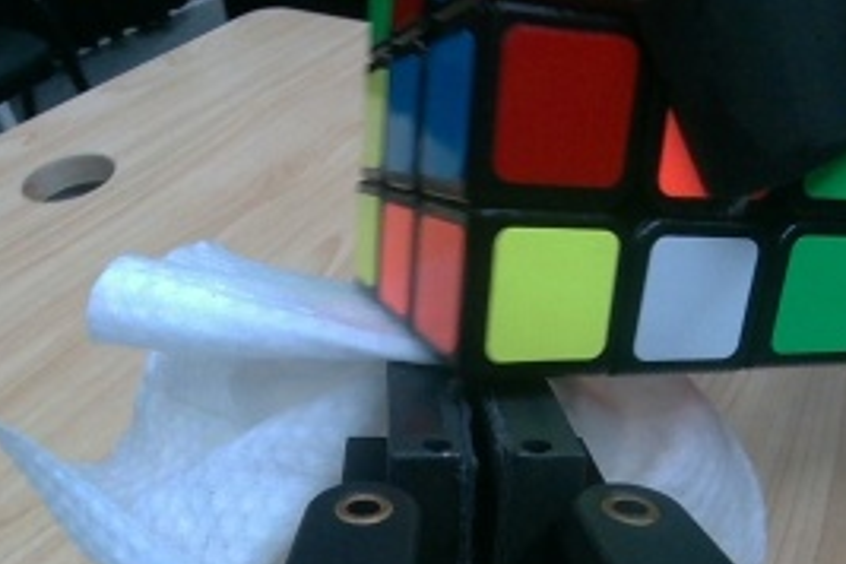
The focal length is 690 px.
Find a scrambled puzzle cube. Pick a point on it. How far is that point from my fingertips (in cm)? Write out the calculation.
Where the fingertips would meet: pixel (455, 417), depth ≈ 11.2 cm
Scrambled puzzle cube: pixel (559, 258), depth ≈ 7.2 cm
Ahead = object depth - fingertip depth = 7.2 - 11.2 = -4.0 cm
Right of the fingertips ≈ 0.7 cm
Down from the fingertips ≈ -1.9 cm
Total distance = √(ahead² + right² + down²) = √((-4.0)² + 0.7² + (-1.9)²) = 4.5 cm
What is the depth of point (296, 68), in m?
0.442
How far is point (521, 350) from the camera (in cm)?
7.6
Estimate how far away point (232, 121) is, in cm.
39.7
